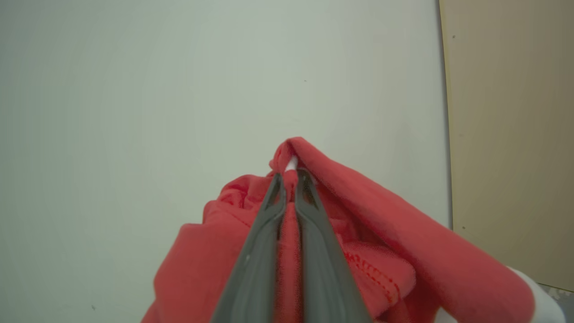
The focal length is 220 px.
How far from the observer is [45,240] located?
0.30 meters

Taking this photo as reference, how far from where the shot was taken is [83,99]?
0.34 meters

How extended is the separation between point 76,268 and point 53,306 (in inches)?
2.42

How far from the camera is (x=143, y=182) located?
382 millimetres

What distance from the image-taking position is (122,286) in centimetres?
35.9

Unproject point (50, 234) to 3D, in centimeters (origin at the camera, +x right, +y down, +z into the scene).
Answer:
(-35.0, 9.3, 30.2)

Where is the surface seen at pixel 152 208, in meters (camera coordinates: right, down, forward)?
(-0.242, 0.066, 0.388)

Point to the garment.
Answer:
(372,224)

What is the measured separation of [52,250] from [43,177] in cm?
10.8

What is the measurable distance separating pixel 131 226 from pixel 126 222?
1.1 cm

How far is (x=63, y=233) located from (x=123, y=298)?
146 mm

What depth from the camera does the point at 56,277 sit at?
0.31 m

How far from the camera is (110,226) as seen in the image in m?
0.35

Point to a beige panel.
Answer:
[510,135]

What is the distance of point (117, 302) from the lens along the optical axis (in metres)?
0.35

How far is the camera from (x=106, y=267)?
0.34m
